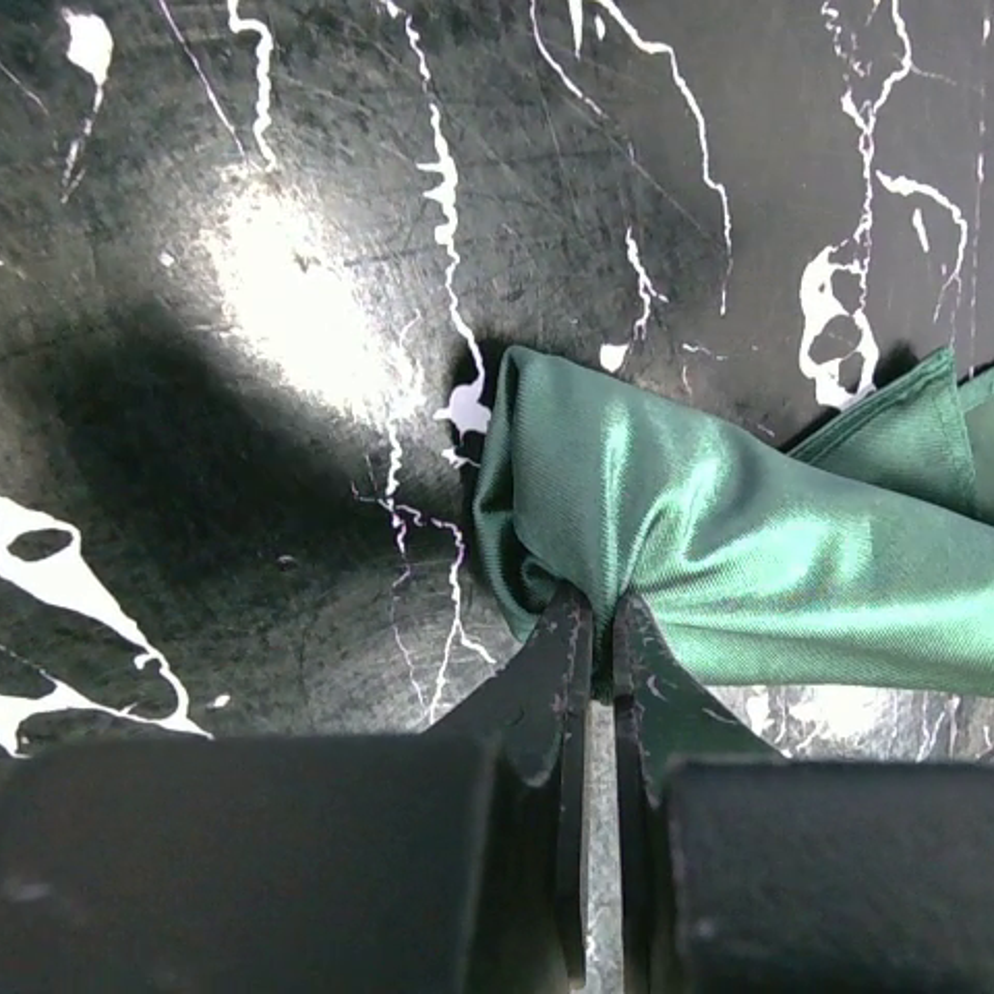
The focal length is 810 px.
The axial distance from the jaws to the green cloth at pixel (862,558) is 22 mm.
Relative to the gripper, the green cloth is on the right.
